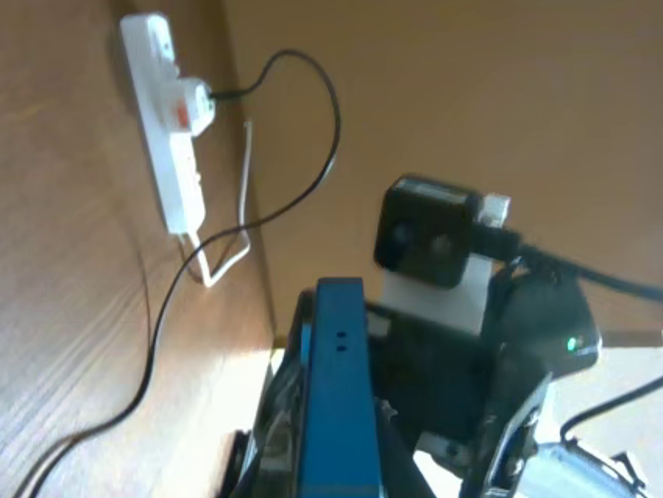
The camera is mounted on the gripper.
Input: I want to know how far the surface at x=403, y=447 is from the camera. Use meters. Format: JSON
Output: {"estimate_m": 0.076}
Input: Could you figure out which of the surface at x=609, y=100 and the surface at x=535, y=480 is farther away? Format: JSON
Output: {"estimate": "surface at x=609, y=100"}
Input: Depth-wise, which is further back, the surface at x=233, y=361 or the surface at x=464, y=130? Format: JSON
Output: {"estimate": "surface at x=464, y=130"}
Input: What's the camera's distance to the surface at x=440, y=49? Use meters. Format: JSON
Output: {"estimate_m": 0.801}
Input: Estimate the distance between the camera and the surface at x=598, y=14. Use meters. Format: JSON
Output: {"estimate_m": 0.763}
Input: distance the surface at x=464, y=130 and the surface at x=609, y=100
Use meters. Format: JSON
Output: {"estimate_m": 0.233}
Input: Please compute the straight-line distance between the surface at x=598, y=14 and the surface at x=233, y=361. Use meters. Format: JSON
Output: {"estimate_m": 0.752}
